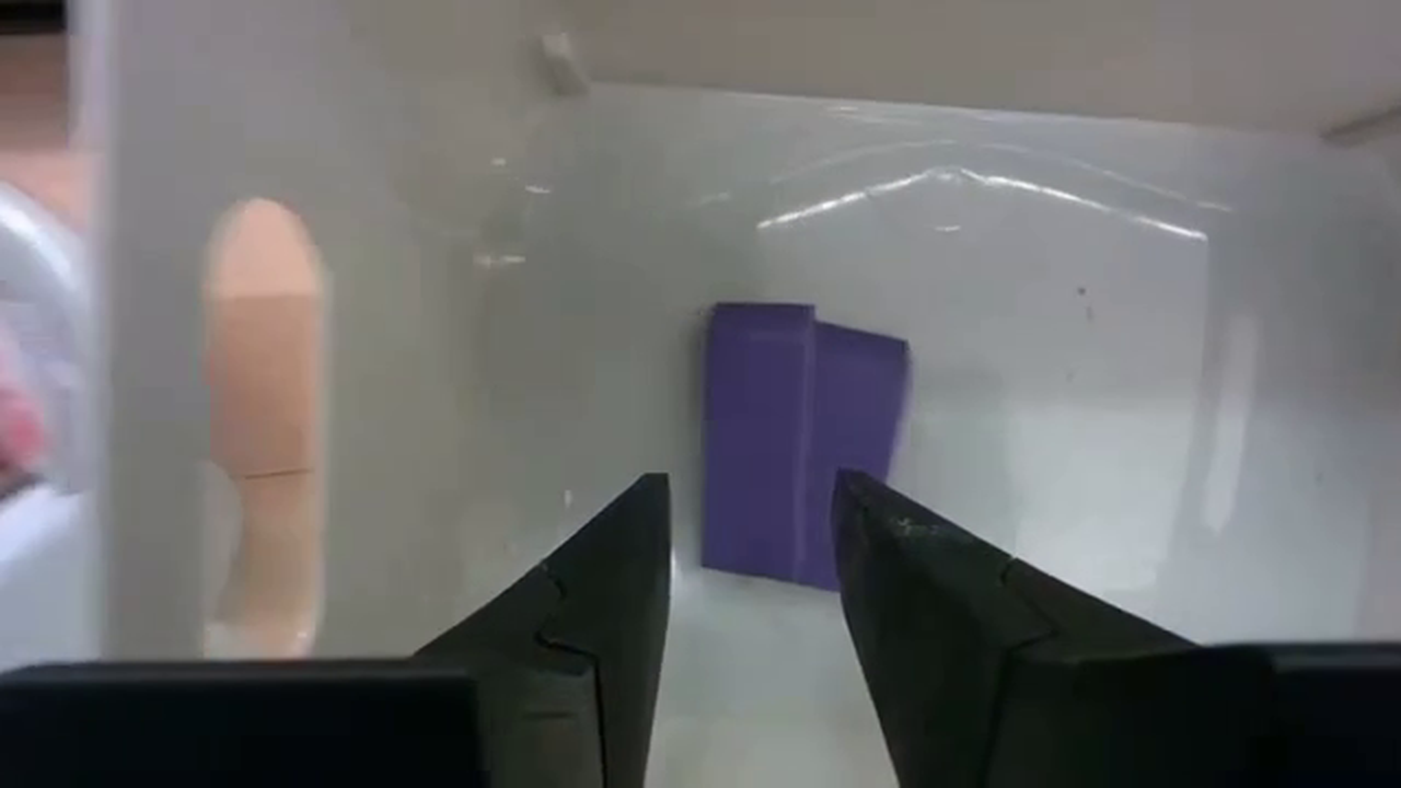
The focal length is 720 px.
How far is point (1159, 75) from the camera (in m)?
0.112
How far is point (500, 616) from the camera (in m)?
0.065
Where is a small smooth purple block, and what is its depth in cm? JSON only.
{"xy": [760, 342], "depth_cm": 12.3}
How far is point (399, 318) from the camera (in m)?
0.110
